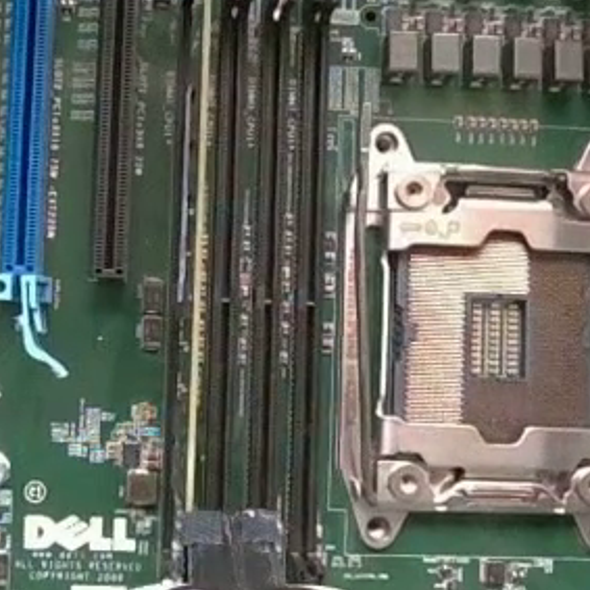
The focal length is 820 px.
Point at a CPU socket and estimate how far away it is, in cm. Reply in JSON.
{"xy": [490, 330], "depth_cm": 20.2}
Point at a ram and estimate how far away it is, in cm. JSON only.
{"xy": [203, 249], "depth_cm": 19.8}
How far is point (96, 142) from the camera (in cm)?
19.6
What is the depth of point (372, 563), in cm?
19.9
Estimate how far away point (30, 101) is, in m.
0.194
